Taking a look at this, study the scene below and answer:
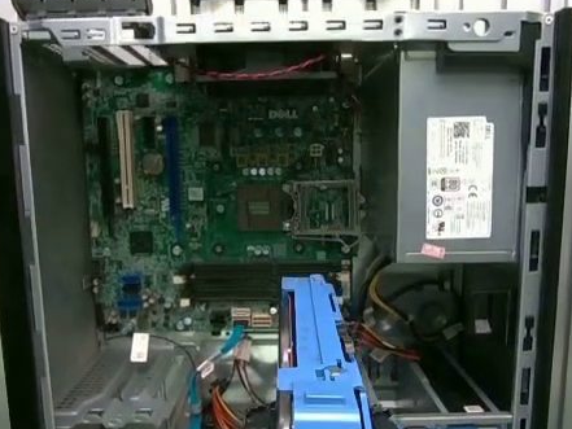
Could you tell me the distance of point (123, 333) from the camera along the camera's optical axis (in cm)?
48.1

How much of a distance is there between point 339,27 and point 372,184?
0.146m

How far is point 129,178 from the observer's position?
1.487 feet

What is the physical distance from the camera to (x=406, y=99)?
0.326m

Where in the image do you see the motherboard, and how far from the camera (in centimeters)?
(228, 180), 46.9 centimeters

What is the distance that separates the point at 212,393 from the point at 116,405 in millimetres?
115

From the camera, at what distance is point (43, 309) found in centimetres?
35.5

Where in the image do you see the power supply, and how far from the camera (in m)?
[454, 180], 0.331 m

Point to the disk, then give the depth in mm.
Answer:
(318, 363), 159 mm

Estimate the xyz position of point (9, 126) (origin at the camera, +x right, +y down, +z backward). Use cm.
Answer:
(-16.8, -5.4, -31.1)

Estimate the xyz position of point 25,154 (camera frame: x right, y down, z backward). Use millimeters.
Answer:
(-161, -37, -316)

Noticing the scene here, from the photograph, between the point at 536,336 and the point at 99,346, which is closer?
the point at 536,336

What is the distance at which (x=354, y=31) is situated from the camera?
0.306 meters

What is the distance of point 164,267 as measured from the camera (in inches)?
18.77

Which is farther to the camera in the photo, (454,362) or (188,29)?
(454,362)

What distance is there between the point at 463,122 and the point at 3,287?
309 mm

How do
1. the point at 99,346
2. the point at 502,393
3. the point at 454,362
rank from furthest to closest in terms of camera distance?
1. the point at 99,346
2. the point at 454,362
3. the point at 502,393

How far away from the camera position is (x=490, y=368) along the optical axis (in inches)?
15.32

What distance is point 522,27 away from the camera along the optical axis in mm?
311

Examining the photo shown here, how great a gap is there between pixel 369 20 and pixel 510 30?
0.276 ft
